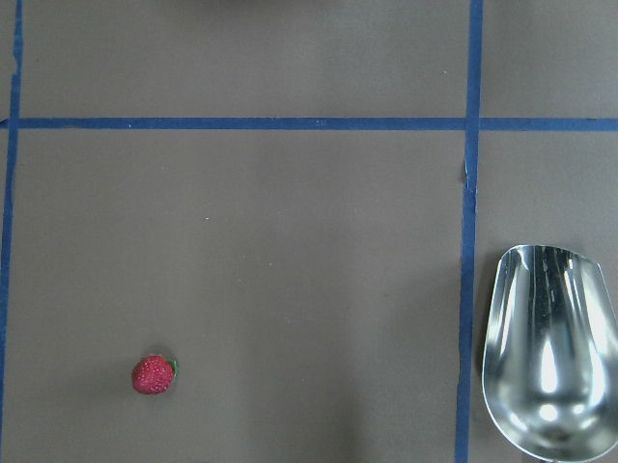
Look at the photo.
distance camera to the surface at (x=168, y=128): 38.3cm
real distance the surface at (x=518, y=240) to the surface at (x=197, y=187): 26.2cm
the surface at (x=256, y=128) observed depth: 37.4cm
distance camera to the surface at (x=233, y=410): 37.0cm
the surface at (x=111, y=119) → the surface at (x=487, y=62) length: 31.7cm
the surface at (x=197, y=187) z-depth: 37.9cm
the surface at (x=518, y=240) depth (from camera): 34.5cm
